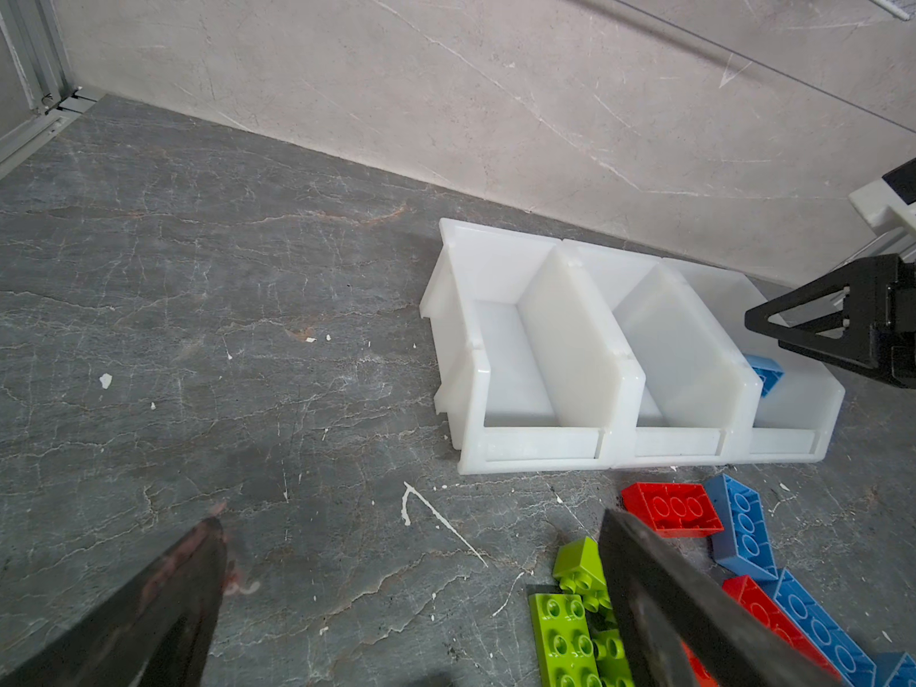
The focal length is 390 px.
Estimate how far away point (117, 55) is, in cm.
43.0
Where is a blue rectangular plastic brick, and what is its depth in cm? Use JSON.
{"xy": [741, 545], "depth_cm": 28.4}
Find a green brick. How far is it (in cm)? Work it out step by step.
Pixel: (565, 647)
Edge pixels: (535, 645), (590, 637)
Apparent span = sqrt((590 - 535)**2 + (645 - 637)**2) = 56 px
Actual span ~ 3.2 cm
Distance from the camera = focal length * actual span / apparent span = 390 * 3.2 / 56 = 22.3 cm
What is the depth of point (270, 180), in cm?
41.4
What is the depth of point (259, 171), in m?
0.417
